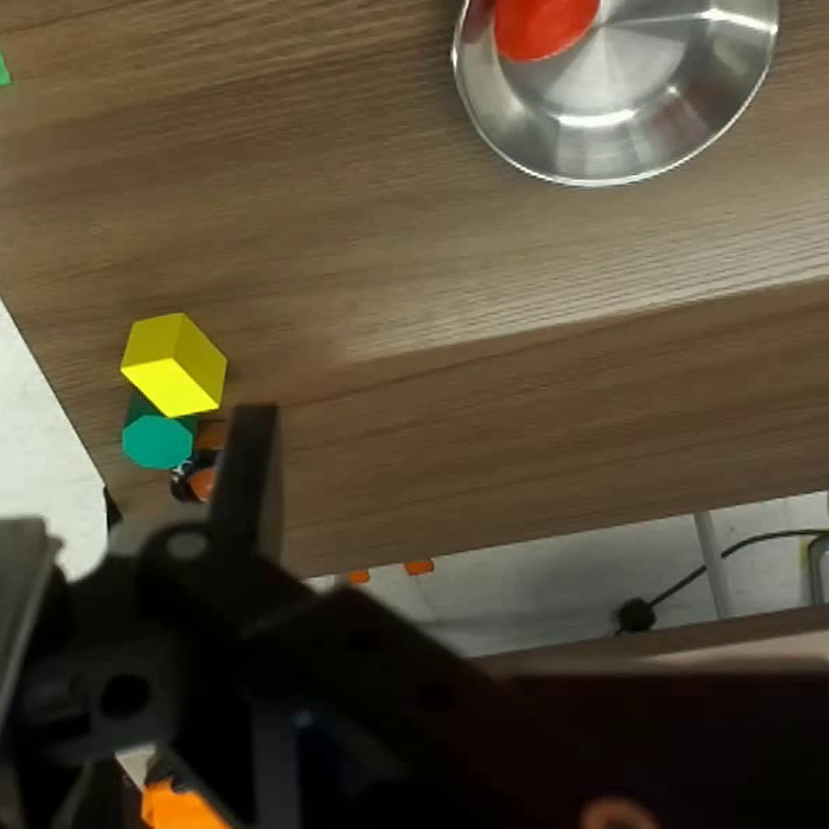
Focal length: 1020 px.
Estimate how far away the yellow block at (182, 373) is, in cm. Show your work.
Actual size ≈ 6.2 cm
Edges: (135, 323), (215, 408)
Apparent size = √((215 - 135)² + (408 - 323)²) = 117 px
Distance = focal length × actual size / apparent size = 1020 × 6.2 / 117 = 54.1 cm
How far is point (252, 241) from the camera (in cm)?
51.0
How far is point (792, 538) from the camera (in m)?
1.543
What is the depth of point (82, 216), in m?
0.501
